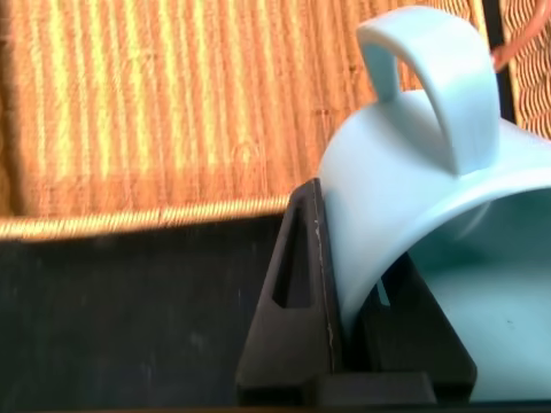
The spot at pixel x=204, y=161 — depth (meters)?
0.322 meters
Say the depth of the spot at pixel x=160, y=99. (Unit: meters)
0.323 meters
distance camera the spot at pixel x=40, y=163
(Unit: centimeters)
30.6 centimeters
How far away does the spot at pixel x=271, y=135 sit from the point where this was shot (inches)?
13.1 inches
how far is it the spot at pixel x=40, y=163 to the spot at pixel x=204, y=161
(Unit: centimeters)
12.8 centimeters
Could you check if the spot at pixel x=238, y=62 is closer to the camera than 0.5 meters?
yes
